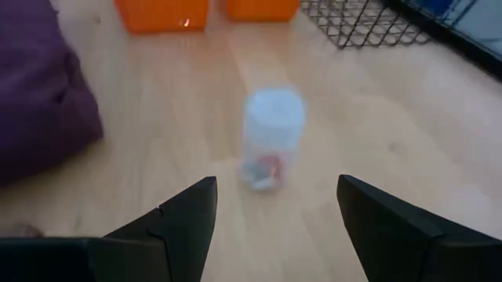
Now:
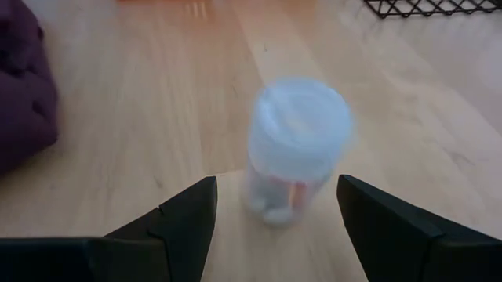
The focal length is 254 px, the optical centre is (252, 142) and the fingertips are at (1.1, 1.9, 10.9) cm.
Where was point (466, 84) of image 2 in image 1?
[404, 98]
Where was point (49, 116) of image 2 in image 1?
[95, 118]
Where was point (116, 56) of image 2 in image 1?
[134, 76]
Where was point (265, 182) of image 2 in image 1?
[255, 161]
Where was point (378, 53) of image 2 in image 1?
[338, 75]
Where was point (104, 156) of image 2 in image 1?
[136, 150]
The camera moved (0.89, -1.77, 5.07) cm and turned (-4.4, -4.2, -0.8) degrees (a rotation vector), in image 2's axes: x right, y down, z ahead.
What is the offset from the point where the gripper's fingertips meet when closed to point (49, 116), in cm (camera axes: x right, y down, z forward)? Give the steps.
Match in image 1: (95, 118)
Lens distortion: small
With the camera's turn undone = (95, 118) rotated by (4.4, 4.2, 0.8) degrees = (119, 98)
Parallax in x = 119 − 49 = 70 px
Pixels from centre = 119 − 252 = -133 px
Depth = (focal length × move right − pixels from centre × move ahead) ÷ parallax = (254 × 0.89 − (-133) × 5.07) ÷ 70 = (226.06 − (-674.31)) ÷ 70 = 900.37 ÷ 70 = 12.9 cm
Right of the camera ≈ -10.5 cm
Down from the camera ≈ -1.3 cm
Offset = (right, down, depth) − fingertips = (-10.5, -1.3, 12.9) − (1.1, 1.9, 10.9) = (-11.6, -3.2, 2.0) cm
Between the fingers? no
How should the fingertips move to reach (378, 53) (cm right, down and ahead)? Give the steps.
Match in image 1: (338, 75)
Lens distortion: small
With the camera's turn undone = (338, 75) rotated by (4.4, 4.2, 0.8) degrees = (363, 53)
Parallax in x = 363 − 378 = -15 px
Pixels from centre = 363 − 252 = 111 px
Depth = (focal length × move right − pixels from centre × move ahead) ÷ parallax = (254 × 0.89 − 111 × 5.07) ÷ (-15) = (226.06 − 562.77) ÷ (-15) = -336.71 ÷ (-15) = 22.4 cm
Right of the camera = (x − centre x) × depth ÷ focal length = (378 − 252) × 22.4 ÷ 254 = 11.1 cm
Down from the camera = (y − centre y) × depth ÷ focal length = (53 − 142) × 22.4 ÷ 254 = -7.8 cm
Offset = (right, down, depth) − fingertips = (11.1, -7.8, 22.4) − (1.1, 1.9, 10.9) = (10.0, -9.7, 11.5) cm
Between the fingers? no
